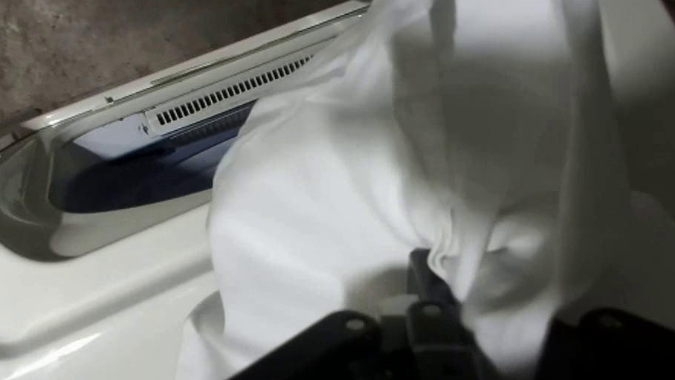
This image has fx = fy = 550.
Please determine how far apart the floor @ <92, 21> and the surface at <25, 163> are. Reply in plain English. -> About 59.6 cm.
How far does the camera sit from the surface at <195, 245>? Reply in plain English. -> I'd say 39.8 cm.
Of the two, the floor @ <92, 21> and the surface at <234, 50>, which is closest to the camera? Reply in plain English. -> That's the surface at <234, 50>.
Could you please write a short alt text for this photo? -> A dark gripper holds bunched fabric above a pale, glossy appliance with an opening.
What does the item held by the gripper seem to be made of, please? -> Soft woven fabric
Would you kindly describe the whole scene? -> A black gripper at the bottom of the view is pinching a large piece of white cloth, which hangs in folds across much of the picture. Behind it is a glossy white object, possibly a washing machine, with a dark recessed opening and a slotted strip along one side. A brownish, mottled surface shows in the top left corner.
please estimate depth for the surface at <64, 10>
Reply in plain English. -> About 107.6 cm from the camera.
